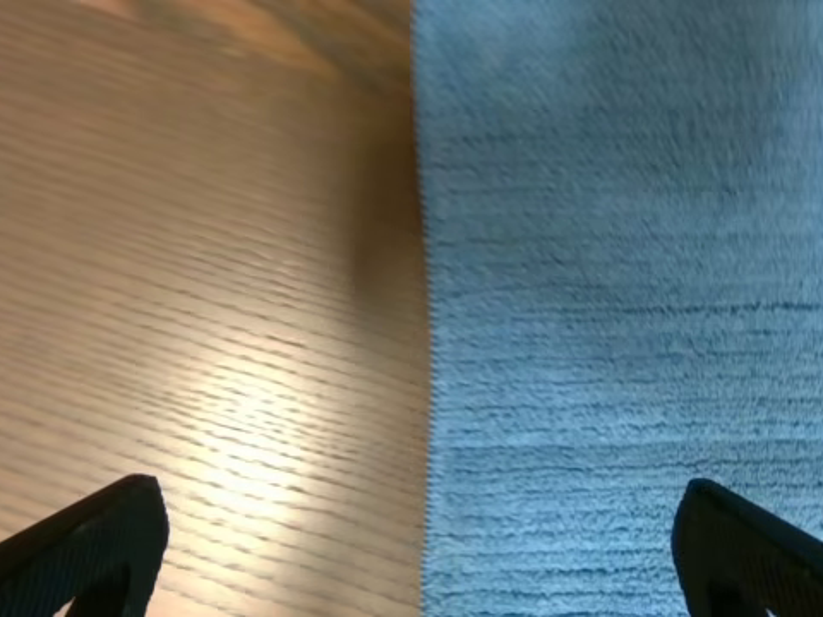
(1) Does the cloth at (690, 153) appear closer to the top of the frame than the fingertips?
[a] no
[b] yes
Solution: b
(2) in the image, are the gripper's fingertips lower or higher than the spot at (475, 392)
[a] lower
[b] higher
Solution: a
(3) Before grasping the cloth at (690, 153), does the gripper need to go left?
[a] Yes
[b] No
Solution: b
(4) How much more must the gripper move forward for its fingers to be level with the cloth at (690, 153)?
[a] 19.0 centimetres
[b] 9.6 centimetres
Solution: b
